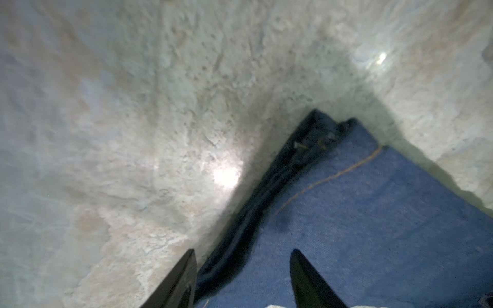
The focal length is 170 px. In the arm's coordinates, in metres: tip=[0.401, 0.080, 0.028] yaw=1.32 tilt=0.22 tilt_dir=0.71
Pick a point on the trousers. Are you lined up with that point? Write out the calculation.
Trousers: at (373, 227)
Where the gripper would land: (240, 235)
Gap right in the picture ≈ 0.087 m
Gap up in the picture ≈ -0.004 m
Picture right, in the arm's axes = (cos(yaw), sin(yaw)) = (cos(1.32), sin(1.32)) = (0.248, 0.969)
Picture up, in the arm's axes = (-sin(yaw), cos(yaw)) = (-0.969, 0.248)
Move = gap right × picture right + gap up × picture up = 0.087 × (0.248, 0.969) + (-0.004) × (-0.969, 0.248) = (0.025, 0.083) m
New position = tip + move = (0.401, 0.080) + (0.025, 0.083) = (0.426, 0.163) m
Distance to move = √(0.025² + 0.083²) = 0.087 m
Lined up (within 0.02 m)? 0.087 ≥ 0.02, so no
